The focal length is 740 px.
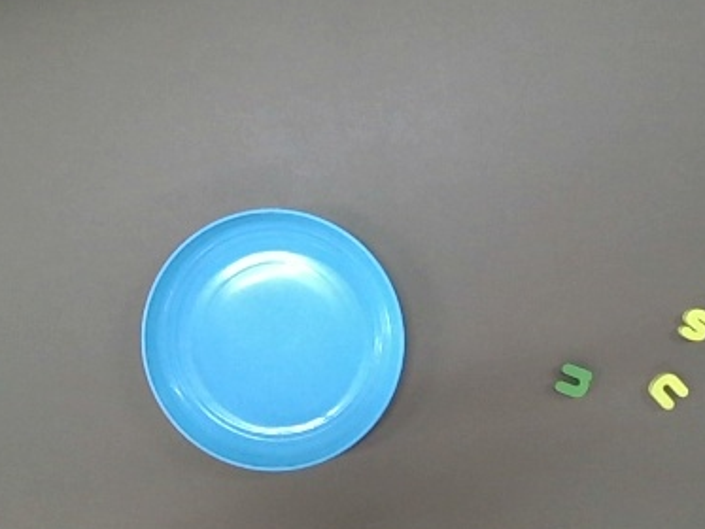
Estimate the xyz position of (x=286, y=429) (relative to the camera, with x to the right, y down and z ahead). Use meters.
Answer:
(-0.051, 0.128, 0.562)

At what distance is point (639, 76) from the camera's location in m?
0.558

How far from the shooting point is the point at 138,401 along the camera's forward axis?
1.888ft

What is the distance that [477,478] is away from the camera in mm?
568

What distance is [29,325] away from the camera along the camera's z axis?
57.8 cm

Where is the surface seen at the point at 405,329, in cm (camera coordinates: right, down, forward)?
(4.1, 5.1, 56.7)

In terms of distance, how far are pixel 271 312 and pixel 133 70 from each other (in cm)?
21.7

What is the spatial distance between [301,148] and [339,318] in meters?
0.134

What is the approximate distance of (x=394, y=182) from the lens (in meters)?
0.566

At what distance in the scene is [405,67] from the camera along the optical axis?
0.564 m

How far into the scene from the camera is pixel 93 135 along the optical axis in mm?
573

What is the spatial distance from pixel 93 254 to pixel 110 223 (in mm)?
28

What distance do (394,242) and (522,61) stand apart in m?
0.168

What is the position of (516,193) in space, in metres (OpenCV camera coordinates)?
(0.125, -0.054, 0.563)

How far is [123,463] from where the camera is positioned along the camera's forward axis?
57.7cm

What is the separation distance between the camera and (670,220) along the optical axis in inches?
22.03

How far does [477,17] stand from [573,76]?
0.280ft

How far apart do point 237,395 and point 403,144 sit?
0.232m
